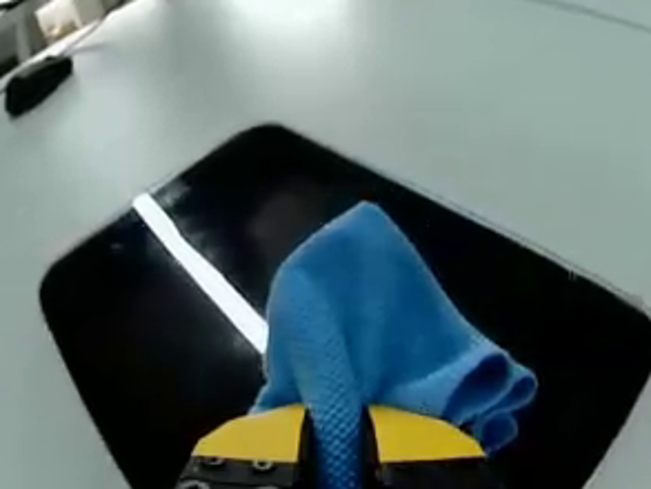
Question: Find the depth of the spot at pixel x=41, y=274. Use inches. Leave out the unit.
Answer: 8.4

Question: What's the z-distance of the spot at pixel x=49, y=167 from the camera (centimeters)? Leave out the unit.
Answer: 29.1

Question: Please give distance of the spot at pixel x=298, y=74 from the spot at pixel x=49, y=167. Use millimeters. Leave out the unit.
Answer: 190

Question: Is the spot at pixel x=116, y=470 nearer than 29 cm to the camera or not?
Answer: Yep.

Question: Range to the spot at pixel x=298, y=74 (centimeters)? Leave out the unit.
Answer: 30.1

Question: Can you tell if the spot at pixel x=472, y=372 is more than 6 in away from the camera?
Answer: Nope.

